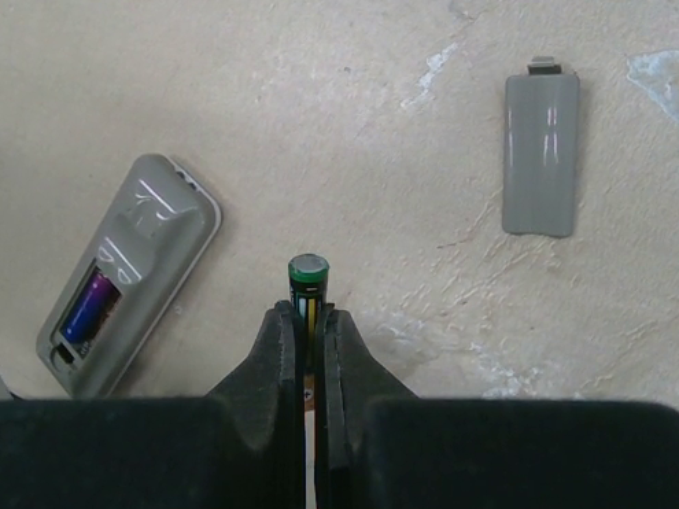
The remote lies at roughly 0.268 m from the camera.
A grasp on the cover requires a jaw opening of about 0.024 m.
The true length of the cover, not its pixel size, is 0.061 m.
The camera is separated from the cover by 0.204 m.
